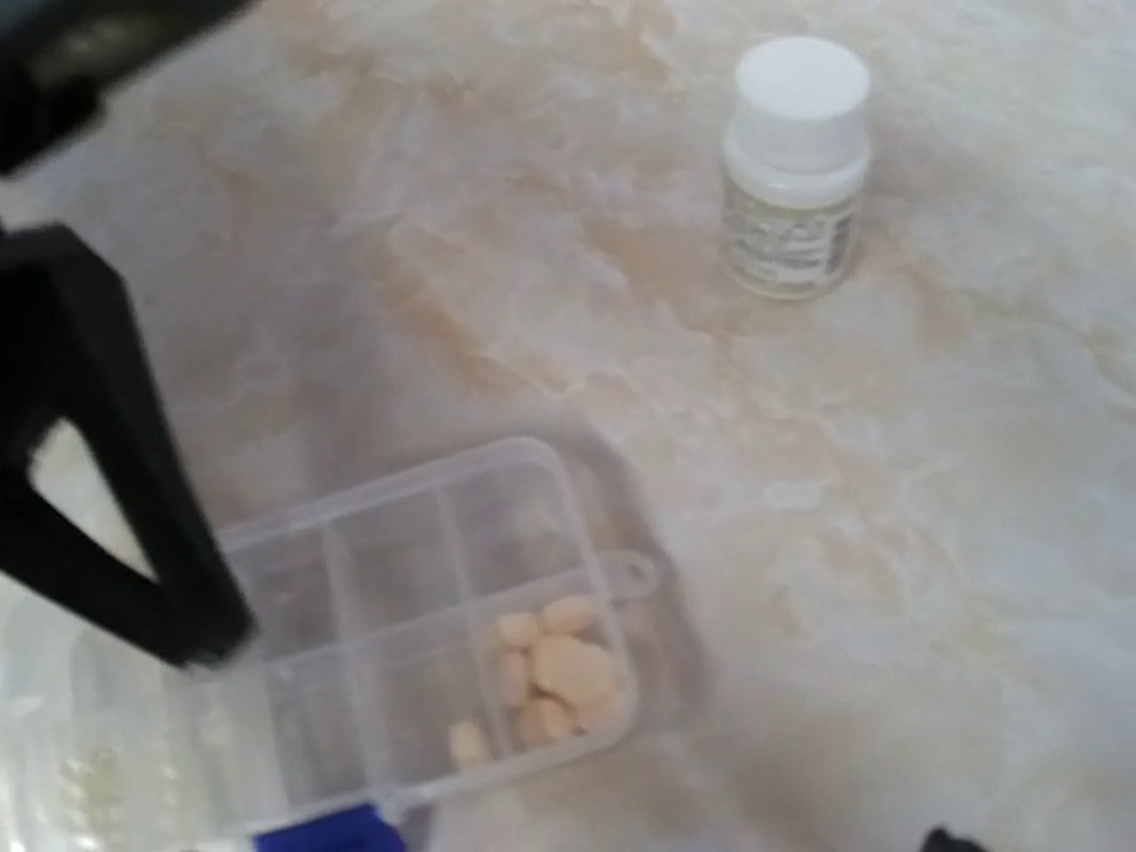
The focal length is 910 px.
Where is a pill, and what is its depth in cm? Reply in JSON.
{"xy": [570, 613], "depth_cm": 19.0}
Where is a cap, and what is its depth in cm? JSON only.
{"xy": [803, 87], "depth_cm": 17.8}
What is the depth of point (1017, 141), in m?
0.242
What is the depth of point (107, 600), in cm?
16.3
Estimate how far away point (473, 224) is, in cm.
24.8
